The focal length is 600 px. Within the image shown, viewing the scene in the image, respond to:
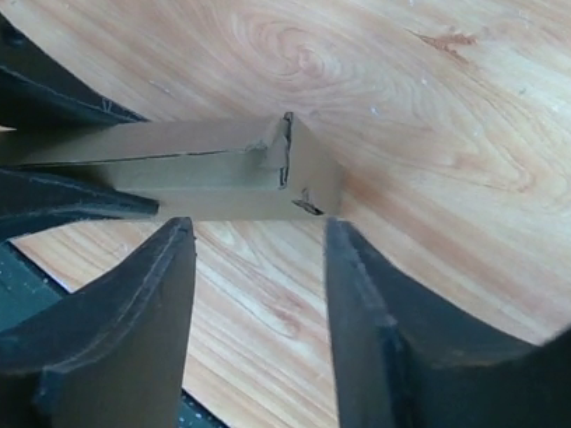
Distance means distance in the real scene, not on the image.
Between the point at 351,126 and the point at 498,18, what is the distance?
0.255 ft

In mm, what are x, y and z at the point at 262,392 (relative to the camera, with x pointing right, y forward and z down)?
(-11, 284, 82)

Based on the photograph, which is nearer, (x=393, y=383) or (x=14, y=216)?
(x=393, y=383)

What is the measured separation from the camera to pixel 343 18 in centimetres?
27.6

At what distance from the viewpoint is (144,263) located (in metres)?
0.113

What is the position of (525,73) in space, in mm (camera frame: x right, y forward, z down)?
(101, 252, -59)

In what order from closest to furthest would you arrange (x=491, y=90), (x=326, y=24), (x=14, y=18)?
(x=491, y=90) → (x=326, y=24) → (x=14, y=18)

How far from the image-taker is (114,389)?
7.6 cm

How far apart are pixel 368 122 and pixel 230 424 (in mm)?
154

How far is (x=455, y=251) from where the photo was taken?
0.260 metres

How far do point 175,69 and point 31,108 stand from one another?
11.4 centimetres

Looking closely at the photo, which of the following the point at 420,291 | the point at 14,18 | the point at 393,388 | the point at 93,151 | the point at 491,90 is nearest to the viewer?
the point at 393,388

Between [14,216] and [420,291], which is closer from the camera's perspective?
[420,291]

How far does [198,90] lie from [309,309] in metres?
0.120

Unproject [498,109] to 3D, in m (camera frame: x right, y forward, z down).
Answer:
(0.090, 0.255, -0.044)

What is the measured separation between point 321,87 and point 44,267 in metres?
0.177

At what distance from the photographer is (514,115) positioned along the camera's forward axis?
0.832 feet

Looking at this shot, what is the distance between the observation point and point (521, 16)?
253 mm

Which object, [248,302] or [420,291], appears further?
[248,302]

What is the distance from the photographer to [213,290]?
29.2cm

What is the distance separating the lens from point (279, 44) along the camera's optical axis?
28.5 cm

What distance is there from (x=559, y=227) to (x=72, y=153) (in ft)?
0.628

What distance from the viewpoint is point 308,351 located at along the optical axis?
0.277m
